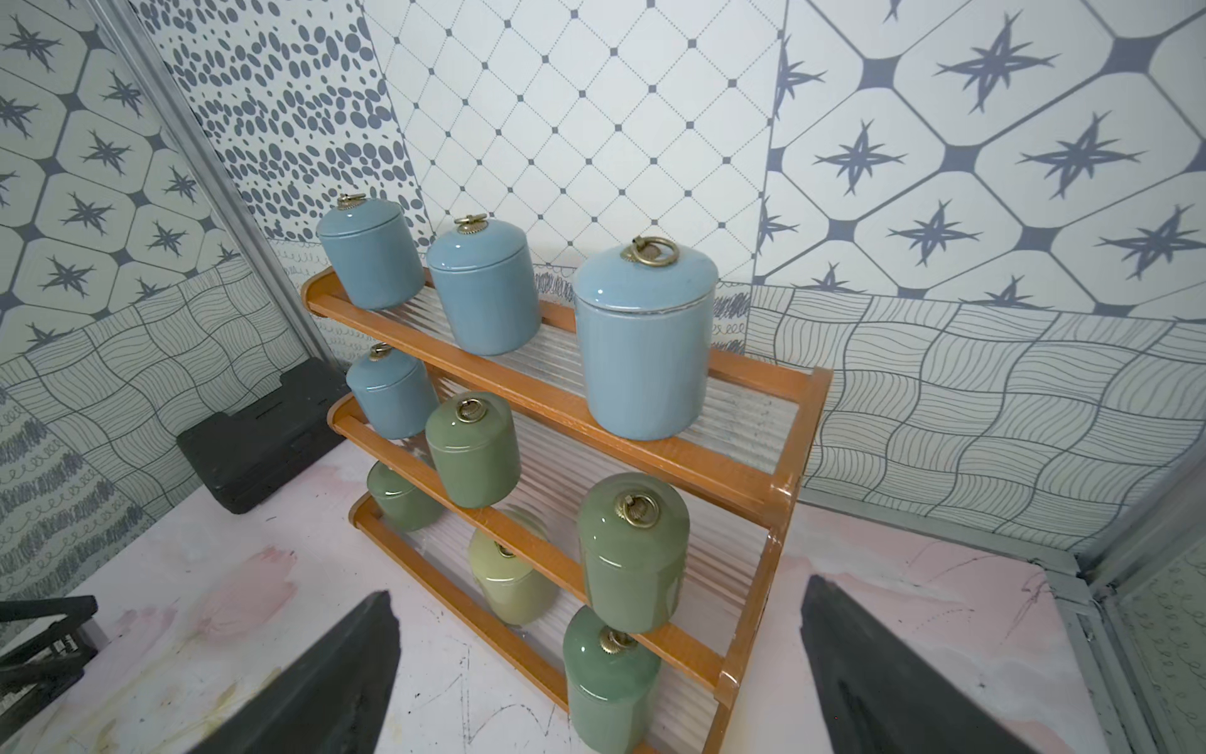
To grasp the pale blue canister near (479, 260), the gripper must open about 3 inches.
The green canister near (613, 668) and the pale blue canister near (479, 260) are 12 inches apart.
